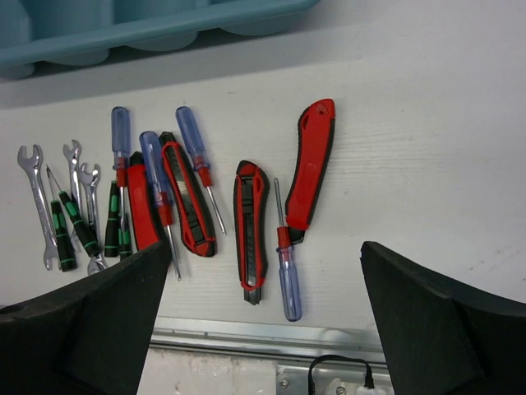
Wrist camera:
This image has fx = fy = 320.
How far should the end effector advance along its axis to be level with the handle @ (66, 253)?
a) 149 millimeters b) 72 millimeters
a) 149 millimeters
Along the gripper's pointing direction, how far is the fingertip plane from the red-and-black utility knife @ (316, 119)?
a) 301 millimeters b) 207 millimeters c) 438 millimeters d) 142 millimeters
b) 207 millimeters
L/R offset to the blue screwdriver @ (289, 281) from the tips?
a) 27 millimeters to the left b) 27 millimeters to the right
b) 27 millimeters to the right
Is the cross-tip screwdriver @ (189, 127) less than 200 millimeters from the gripper's fingertips?
a) No b) Yes
a) No
Give the along-axis distance from the fingertip plane to the blue screwdriver @ (289, 281).
a) 85 millimeters b) 59 millimeters c) 176 millimeters d) 122 millimeters
a) 85 millimeters
